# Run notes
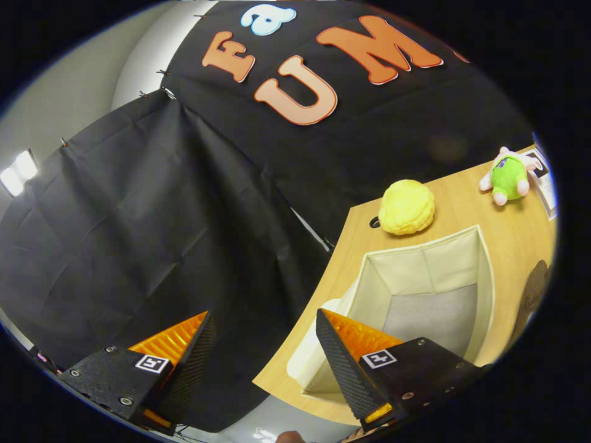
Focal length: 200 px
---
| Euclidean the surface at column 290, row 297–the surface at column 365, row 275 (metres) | 0.803 |
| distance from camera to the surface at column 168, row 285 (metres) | 0.663 |
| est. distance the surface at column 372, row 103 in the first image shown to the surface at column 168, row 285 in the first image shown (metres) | 1.107 |
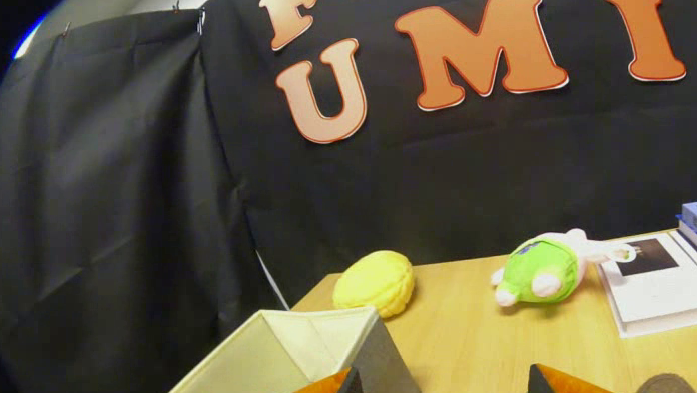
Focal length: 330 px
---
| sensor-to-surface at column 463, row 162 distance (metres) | 0.756 |
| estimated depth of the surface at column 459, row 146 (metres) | 0.751 |
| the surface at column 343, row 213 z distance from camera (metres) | 0.989 |
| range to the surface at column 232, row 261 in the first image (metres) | 0.844 |
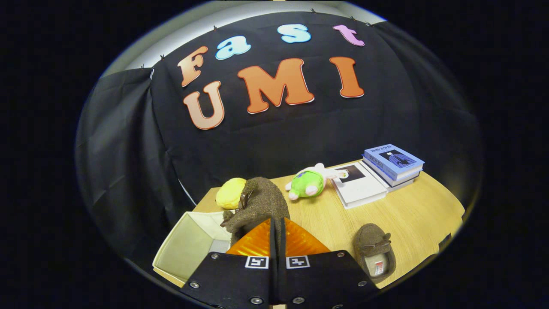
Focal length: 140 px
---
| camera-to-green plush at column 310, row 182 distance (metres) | 0.456 |
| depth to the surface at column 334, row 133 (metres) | 0.727 |
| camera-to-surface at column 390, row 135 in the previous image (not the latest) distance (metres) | 0.836 |
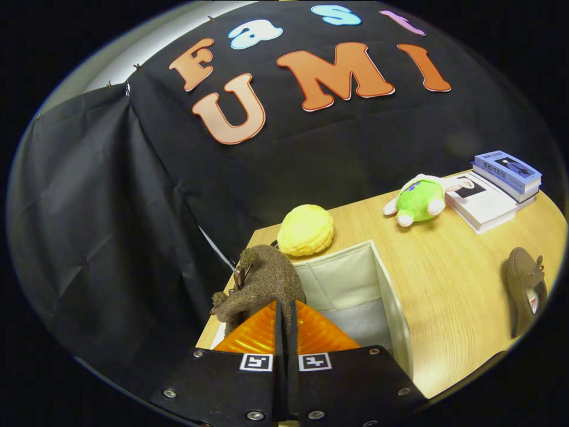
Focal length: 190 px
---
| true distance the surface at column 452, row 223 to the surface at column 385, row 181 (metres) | 0.377 |
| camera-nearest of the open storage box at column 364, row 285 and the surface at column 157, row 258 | open storage box at column 364, row 285 |
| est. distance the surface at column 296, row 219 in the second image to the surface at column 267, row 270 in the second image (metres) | 0.319 |
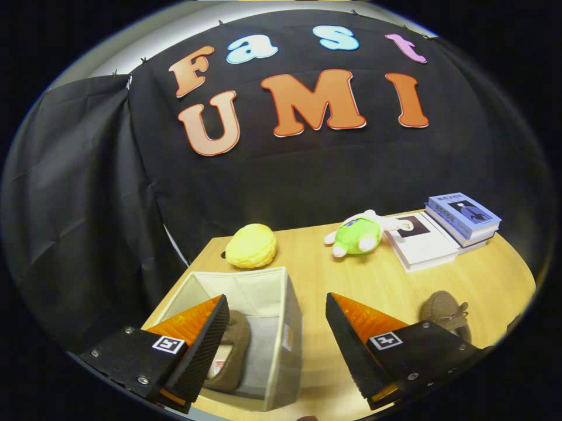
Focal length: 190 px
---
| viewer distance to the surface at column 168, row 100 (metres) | 0.678 |
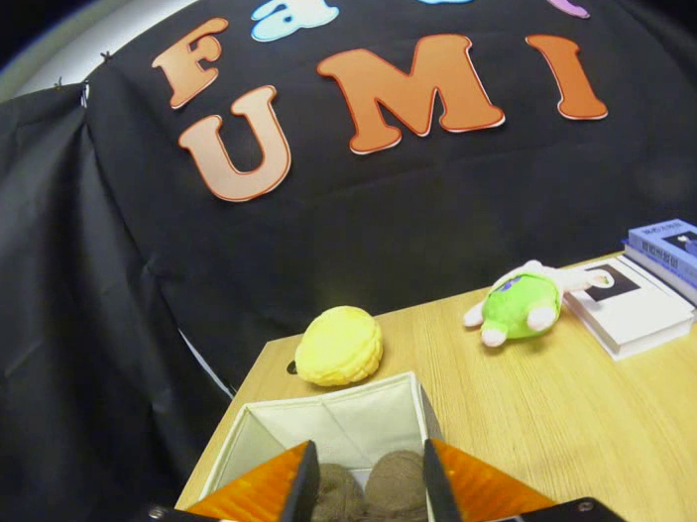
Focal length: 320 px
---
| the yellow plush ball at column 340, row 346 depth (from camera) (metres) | 0.507 |
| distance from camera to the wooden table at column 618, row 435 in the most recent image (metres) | 0.219 |
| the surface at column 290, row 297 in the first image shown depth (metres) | 1.014 |
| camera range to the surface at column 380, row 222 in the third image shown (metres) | 0.290 |
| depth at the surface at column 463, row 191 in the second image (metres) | 0.777 |
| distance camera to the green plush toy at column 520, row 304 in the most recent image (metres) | 0.425 |
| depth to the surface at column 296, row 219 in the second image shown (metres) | 1.094 |
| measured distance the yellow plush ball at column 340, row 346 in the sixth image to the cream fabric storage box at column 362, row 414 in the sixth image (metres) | 0.227 |
